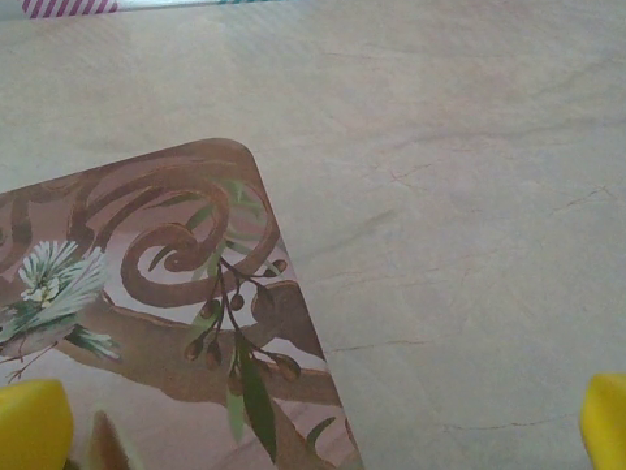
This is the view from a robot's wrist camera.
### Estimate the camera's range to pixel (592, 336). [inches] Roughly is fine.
Approx. 8 inches

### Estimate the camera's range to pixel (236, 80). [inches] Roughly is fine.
Approx. 13 inches

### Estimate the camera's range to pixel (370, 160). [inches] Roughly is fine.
Approx. 11 inches

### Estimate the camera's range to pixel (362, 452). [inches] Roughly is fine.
Approx. 7 inches

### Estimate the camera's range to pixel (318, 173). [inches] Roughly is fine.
Approx. 11 inches

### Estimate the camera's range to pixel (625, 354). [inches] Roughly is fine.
Approx. 7 inches

